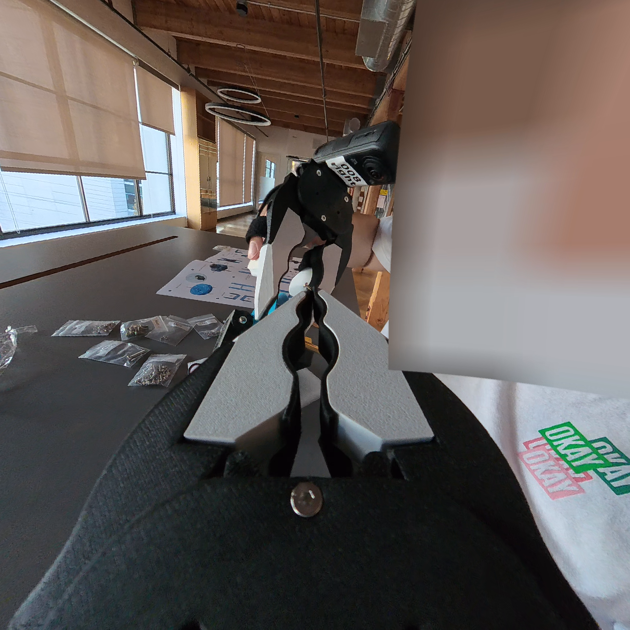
pixel (341, 23) camera range (inches): 141.6
nearer item, pixel (139, 232) vs pixel (397, 518): pixel (397, 518)
estimated depth of pixel (55, 544) (inches): 6.2
pixel (529, 421) / pixel (397, 518) distance (inches): 8.2
nearest to cam (pixel (92, 162)|pixel (529, 421)): pixel (529, 421)
pixel (55, 544) to pixel (139, 232) dist (inches): 35.5
lens-to-pixel (585, 532) distance (inches): 5.6
